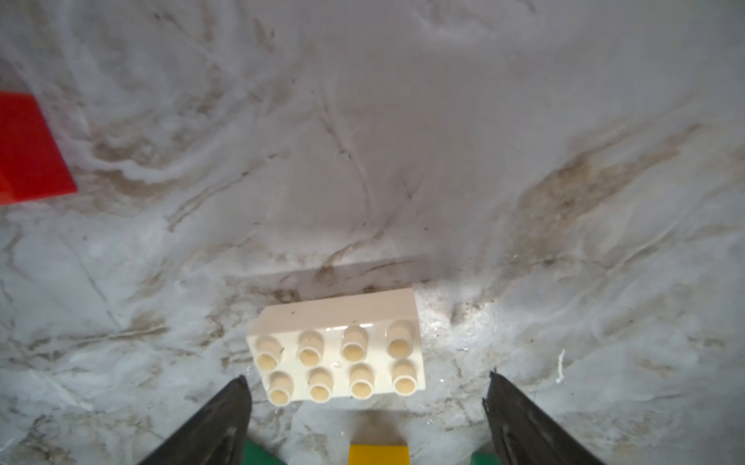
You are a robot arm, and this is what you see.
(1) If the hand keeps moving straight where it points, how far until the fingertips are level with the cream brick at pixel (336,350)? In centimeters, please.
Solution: about 0.6 centimeters
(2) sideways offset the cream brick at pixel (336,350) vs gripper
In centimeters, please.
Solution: left by 1.2 centimeters
